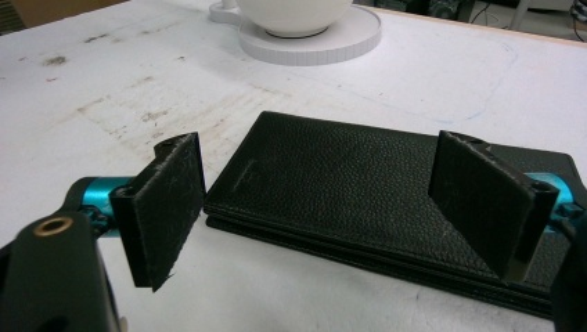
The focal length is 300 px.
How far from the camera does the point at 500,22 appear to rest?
6.129 ft

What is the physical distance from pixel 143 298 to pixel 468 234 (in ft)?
0.460

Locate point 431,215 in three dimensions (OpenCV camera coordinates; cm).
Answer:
(6.6, 2.4, 14.3)

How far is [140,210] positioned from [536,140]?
24.3cm

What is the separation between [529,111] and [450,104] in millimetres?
55

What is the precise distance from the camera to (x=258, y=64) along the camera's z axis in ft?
1.030

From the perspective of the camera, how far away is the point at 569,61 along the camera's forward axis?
0.277m

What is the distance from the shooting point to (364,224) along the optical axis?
0.143 metres

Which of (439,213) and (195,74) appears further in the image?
(195,74)

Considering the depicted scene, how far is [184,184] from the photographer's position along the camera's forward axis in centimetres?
9.3

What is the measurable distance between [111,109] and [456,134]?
27.6cm

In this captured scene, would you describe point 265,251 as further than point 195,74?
No

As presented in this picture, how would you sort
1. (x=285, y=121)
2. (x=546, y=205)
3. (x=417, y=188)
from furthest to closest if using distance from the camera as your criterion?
(x=285, y=121), (x=417, y=188), (x=546, y=205)

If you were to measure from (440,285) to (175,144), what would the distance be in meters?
0.125

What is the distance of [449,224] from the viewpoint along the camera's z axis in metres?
0.139

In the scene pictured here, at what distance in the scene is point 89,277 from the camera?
0.051 meters

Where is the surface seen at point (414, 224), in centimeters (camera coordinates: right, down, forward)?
(5.7, 2.8, 14.0)

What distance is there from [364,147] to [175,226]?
12.5 cm

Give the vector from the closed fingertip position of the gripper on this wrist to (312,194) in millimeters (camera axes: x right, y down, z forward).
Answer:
(1, 9, 46)

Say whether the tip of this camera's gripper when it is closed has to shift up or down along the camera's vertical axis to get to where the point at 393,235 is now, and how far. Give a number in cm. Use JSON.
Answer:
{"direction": "down", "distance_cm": 2.6}

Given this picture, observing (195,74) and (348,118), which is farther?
(195,74)

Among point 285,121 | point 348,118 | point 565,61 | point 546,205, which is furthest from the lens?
point 565,61

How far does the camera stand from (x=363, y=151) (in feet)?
0.582

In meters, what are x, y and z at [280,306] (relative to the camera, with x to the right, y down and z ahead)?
(-0.006, 0.063, 0.134)

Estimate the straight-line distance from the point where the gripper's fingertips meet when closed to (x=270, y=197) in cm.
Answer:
5.2

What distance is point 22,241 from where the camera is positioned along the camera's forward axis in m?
0.060

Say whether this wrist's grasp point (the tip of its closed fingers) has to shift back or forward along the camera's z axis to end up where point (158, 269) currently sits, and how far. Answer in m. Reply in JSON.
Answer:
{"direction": "back", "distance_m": 0.036}
